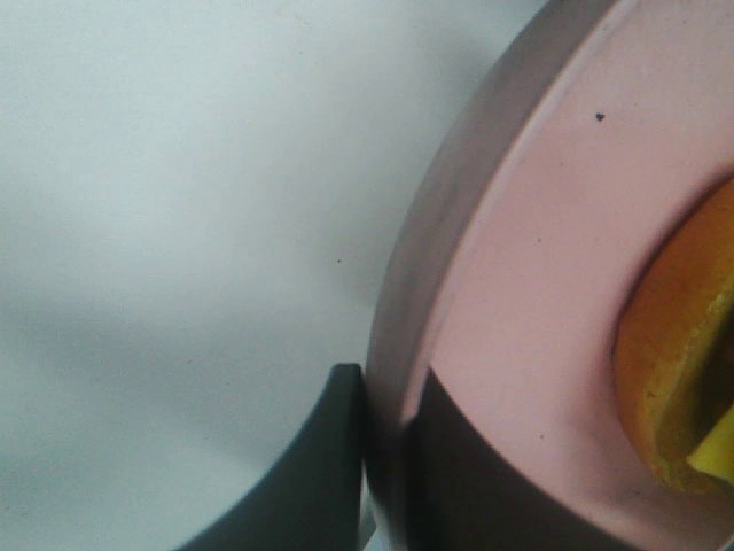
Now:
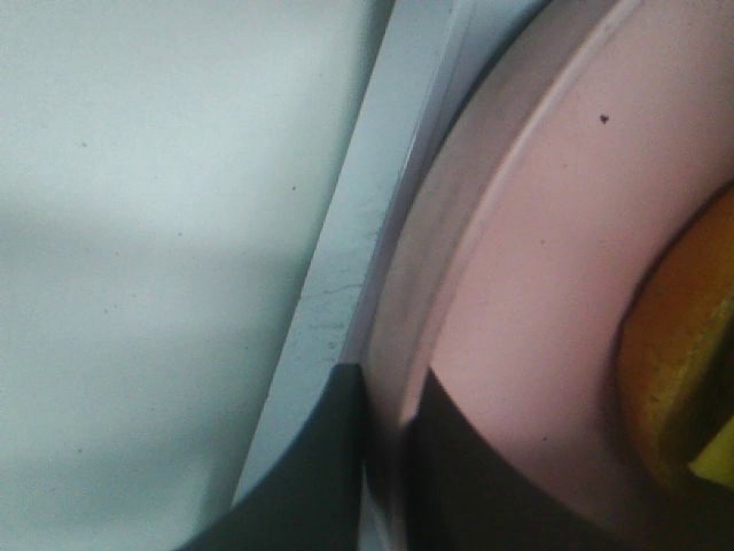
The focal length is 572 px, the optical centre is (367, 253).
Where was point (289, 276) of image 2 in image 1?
hidden
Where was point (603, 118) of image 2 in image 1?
moved
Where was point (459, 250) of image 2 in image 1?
moved
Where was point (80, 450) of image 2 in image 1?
hidden
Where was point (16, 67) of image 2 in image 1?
hidden
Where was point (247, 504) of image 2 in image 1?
on the gripper
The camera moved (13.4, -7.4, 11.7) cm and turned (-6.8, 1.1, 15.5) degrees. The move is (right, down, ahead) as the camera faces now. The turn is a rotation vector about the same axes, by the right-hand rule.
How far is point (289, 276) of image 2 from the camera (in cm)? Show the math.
Same point in image 1: hidden, so can't triangulate
Estimated depth: about 20.6 cm
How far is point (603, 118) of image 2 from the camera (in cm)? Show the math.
Same point in image 1: it moved, so can't triangulate
Estimated depth: about 12.1 cm
